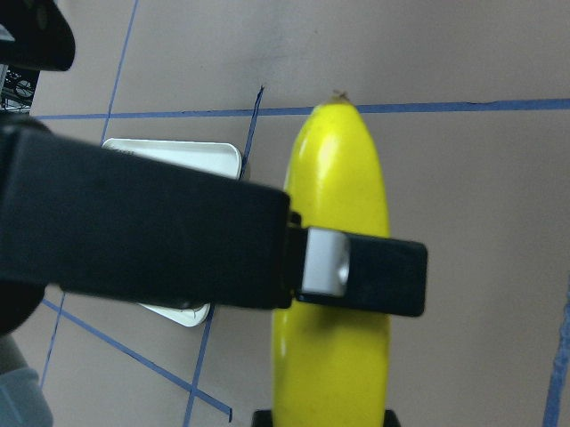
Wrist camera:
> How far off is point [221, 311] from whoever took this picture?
55.9cm
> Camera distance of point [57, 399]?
75.5cm
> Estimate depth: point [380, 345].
12.8cm
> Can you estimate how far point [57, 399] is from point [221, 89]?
63.6cm
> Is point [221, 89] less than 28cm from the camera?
no
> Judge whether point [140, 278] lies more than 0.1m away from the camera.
no
